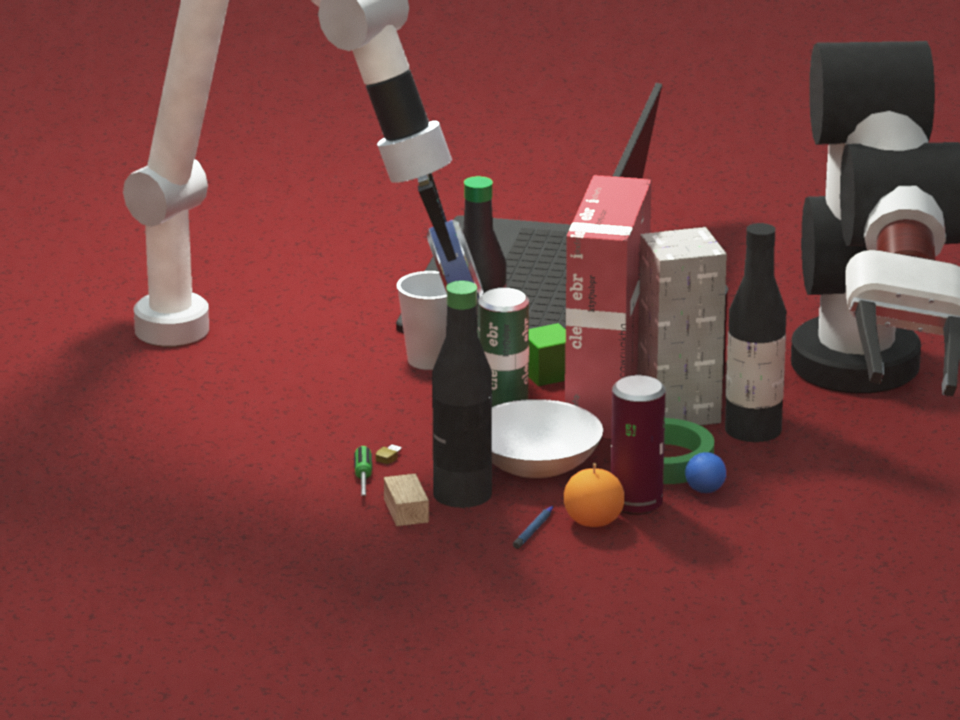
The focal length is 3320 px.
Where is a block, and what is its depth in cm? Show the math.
Location: (406, 499)
Edges: (386, 502), (426, 497)
Span in pixels = sqrt((426 - 386)^2 + (502 - 497)^2) = 40 px
Real span ≈ 4.1 cm
Depth = focal length * real span / span in pixels = 3320 * 4.1 / 40 = 340.3 cm
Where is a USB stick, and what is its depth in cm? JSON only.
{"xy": [388, 454], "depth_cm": 343.8}
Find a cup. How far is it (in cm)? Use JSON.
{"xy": [423, 317], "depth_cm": 360.5}
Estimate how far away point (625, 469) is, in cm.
331.7
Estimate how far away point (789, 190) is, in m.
4.090
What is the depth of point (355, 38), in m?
3.342
